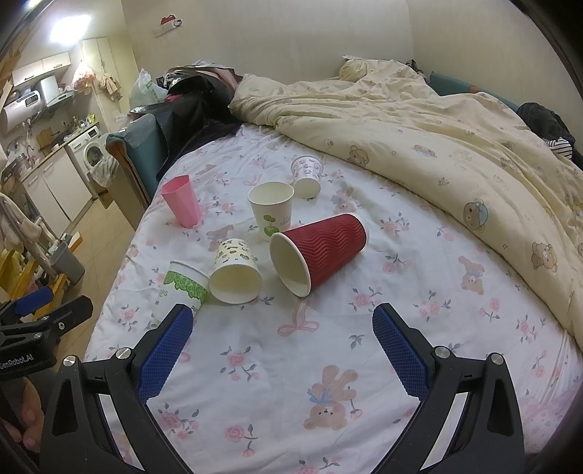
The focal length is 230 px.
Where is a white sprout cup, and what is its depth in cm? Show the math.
Pixel: (272, 210)
Endpoints: (254, 215), (291, 201)
Span in pixels = sqrt((291 - 254)**2 + (215 - 201)**2) = 40 px
True span ~ 6.0 cm
Depth = focal length * true span / span in pixels = 230 * 6.0 / 40 = 34.5 cm
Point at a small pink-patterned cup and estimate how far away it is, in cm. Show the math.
Pixel: (307, 175)
Endpoints: (292, 177), (321, 177)
Span in pixels = 321 - 292 = 29 px
True span ~ 5.6 cm
Depth = focal length * true span / span in pixels = 230 * 5.6 / 29 = 44.4 cm
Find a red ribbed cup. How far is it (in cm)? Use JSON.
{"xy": [321, 252], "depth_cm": 26.2}
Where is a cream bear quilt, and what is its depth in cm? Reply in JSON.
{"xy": [456, 146], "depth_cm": 40.0}
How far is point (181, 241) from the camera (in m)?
0.406
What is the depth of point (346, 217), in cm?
31.2
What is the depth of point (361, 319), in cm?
25.8
